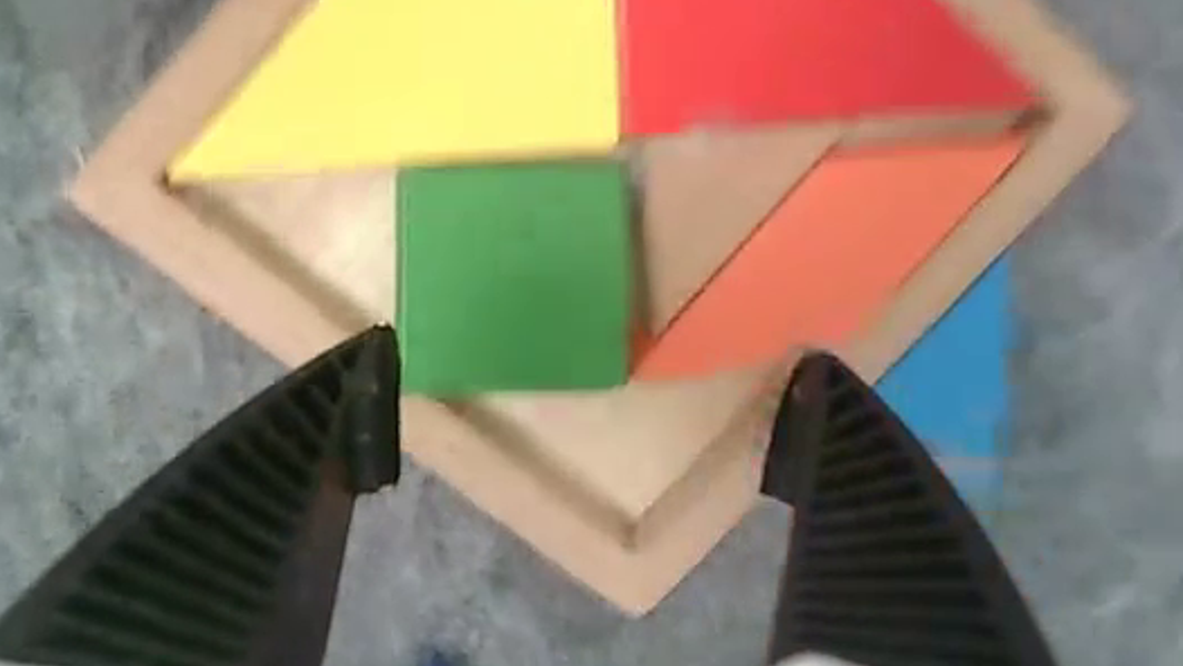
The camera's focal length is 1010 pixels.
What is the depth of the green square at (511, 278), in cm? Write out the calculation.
True size ≈ 3.8 cm
Edge pixels: (399, 282), (631, 274)
Apparent size = sqrt((631 - 399)^2 + (282 - 274)^2) = 232 px
Distance from the camera = focal length * true size / apparent size = 1010 * 3.8 / 232 = 16.5 cm
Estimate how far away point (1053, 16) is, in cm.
17.5
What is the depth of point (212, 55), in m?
0.15
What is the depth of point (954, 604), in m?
0.09
